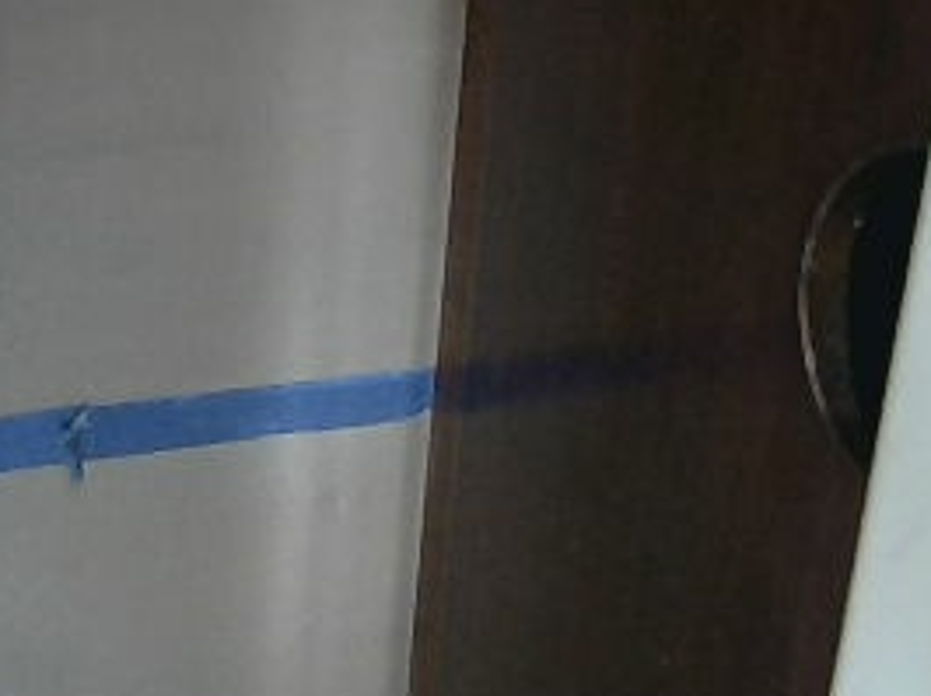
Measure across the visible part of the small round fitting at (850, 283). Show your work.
Actual size ≈ 3.1 cm
Opposite edges: (826, 417), (874, 159)
Size in pixels = √((874 - 826)² + (417 - 159)²) = 262 px
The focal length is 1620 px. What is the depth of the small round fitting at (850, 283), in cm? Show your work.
Distance = focal length × actual size / size in pixels = 1620 × 3.1 / 262 = 19.2 cm
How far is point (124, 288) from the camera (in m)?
0.264
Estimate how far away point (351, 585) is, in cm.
30.1
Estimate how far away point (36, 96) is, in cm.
24.8
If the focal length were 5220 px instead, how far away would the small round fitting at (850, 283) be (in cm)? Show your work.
Distance = focal length × actual size / size in pixels = 5220 × 3.1 / 262 = 61.8 cm
